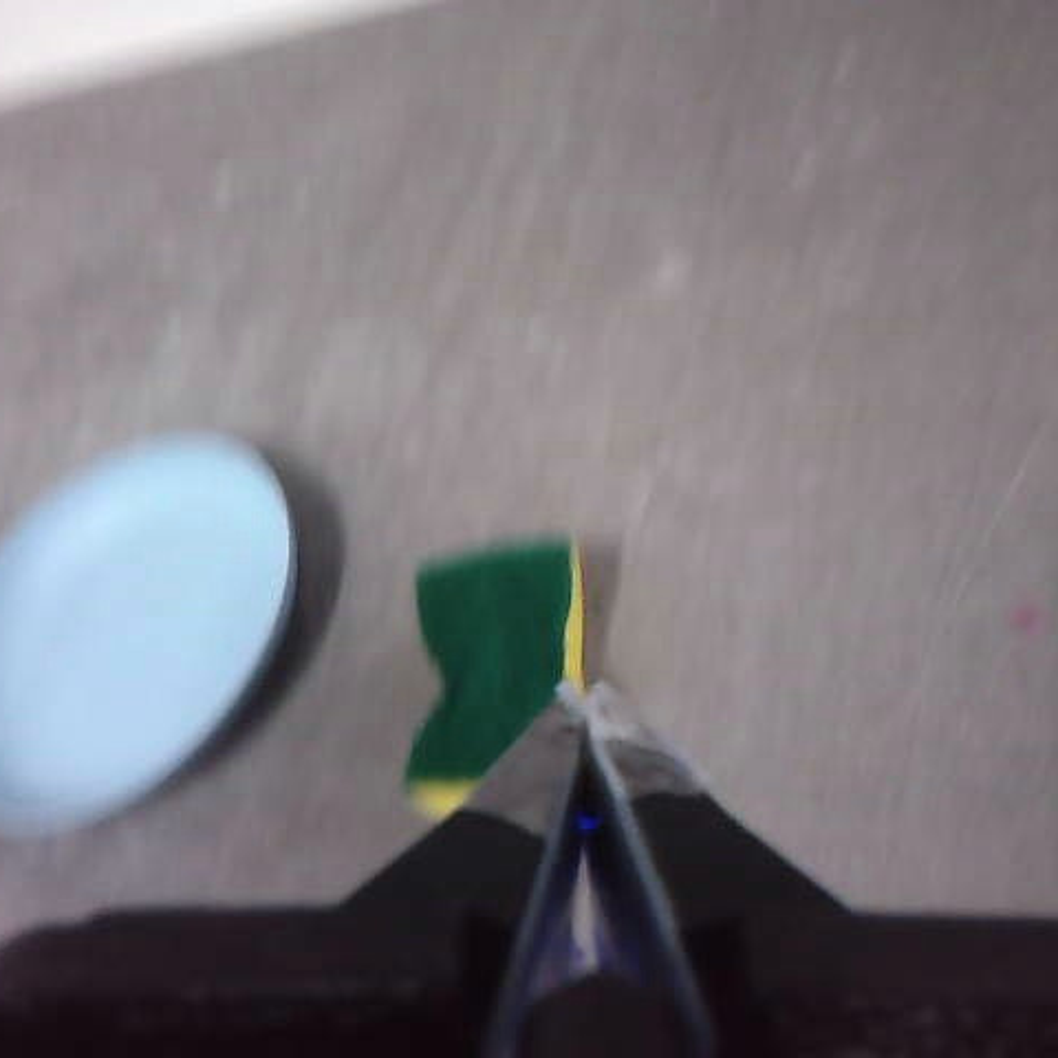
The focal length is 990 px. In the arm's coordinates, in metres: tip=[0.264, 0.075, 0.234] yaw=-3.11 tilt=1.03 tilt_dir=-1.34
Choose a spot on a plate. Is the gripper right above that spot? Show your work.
Plate: pixel (113, 631)
Going straight down, the gripper lands at: (803, 1021)
Gap right in the image ≈ -0.310 m
Gap up in the image ≈ 0.186 m
Image right, in the arm's axes = (cos(yaw), sin(yaw)) = (cos(-3.11), sin(-3.11)) = (-1.000, -0.032)
Image up, in the arm's axes = (-sin(yaw), cos(yaw)) = (0.032, -1.000)
Move = gap right × image right + gap up × image up = -0.310 × (-1.000, -0.032) + 0.186 × (0.032, -1.000) = (0.316, -0.176) m
Goal = tip + move = (0.264, 0.075) + (0.316, -0.176) = (0.580, -0.101) m
Distance to move = √(0.316² + (-0.176)²) = 0.362 m
Lined up (within 0.02 m)? 0.362 ≥ 0.02, so no
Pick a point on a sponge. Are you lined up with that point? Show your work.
Sponge: pixel (499, 664)
Going straight down, the gripper lands at: (803, 1021)
Gap right in the image ≈ -0.092 m
Gap up in the image ≈ 0.118 m
Image right, in the arm's axes = (cos(yaw), sin(yaw)) = (cos(-3.11), sin(-3.11)) = (-1.000, -0.032)
Image up, in the arm's axes = (-sin(yaw), cos(yaw)) = (0.032, -1.000)
Move = gap right × image right + gap up × image up = -0.092 × (-1.000, -0.032) + 0.118 × (0.032, -1.000) = (0.096, -0.115) m
Goal = tip + move = (0.264, 0.075) + (0.096, -0.115) = (0.360, -0.040) m
Distance to move = √(0.096² + (-0.115)²) = 0.150 m
Lined up (within 0.02 m)? 0.150 ≥ 0.02, so no
